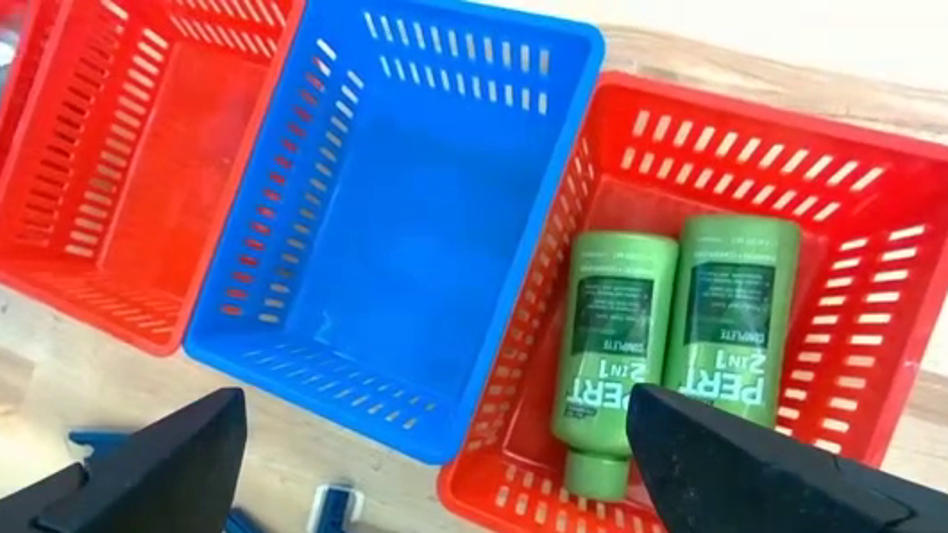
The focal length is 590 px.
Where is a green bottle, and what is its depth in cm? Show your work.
Location: (623, 262)
Edge pixels: (591, 496), (628, 232)
Span in pixels = sqrt((628 - 591)^2 + (496 - 232)^2) = 267 px
True span ≈ 9.6 cm
Depth = focal length * true span / span in pixels = 590 * 9.6 / 267 = 21.2 cm
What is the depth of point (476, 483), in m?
0.205
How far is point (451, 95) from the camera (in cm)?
24.8
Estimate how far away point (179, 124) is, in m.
0.293
